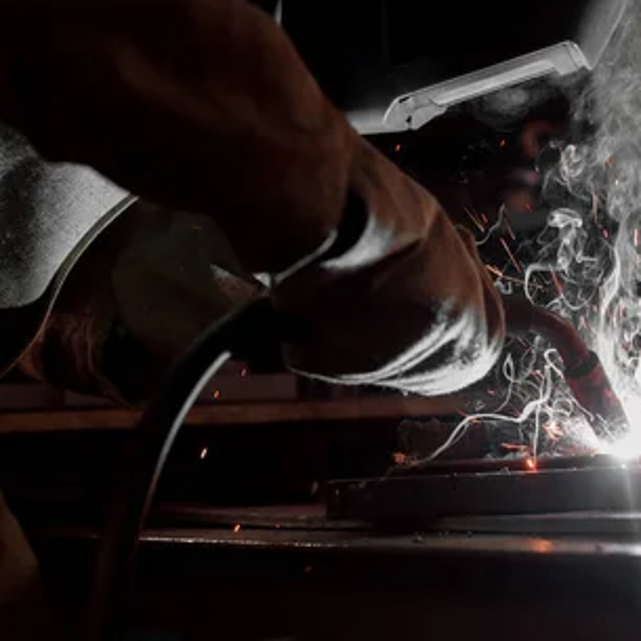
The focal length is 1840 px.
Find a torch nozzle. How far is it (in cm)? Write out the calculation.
Position in the image: (572, 364)
Endpoints: (518, 297), (625, 429)
Size in the image = sqrt((625 - 518)**2 + (429 - 297)**2) = 170 px
Real size ~ 14.6 cm
Distance = focal length * real size / size in the image = 1840 * 14.6 / 170 = 158.0 cm
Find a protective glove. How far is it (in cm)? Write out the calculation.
Position in the image: (394, 293)
Endpoints: (360, 141), (433, 394)
Size in the image = sqrt((433 - 360)**2 + (394 - 141)**2) = 263 px
Real size ~ 17.8 cm
Distance = focal length * real size / size in the image = 1840 * 17.8 / 263 = 124.5 cm
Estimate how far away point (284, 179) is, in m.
1.154
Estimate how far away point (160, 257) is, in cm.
178.2
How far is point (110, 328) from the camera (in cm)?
179.3
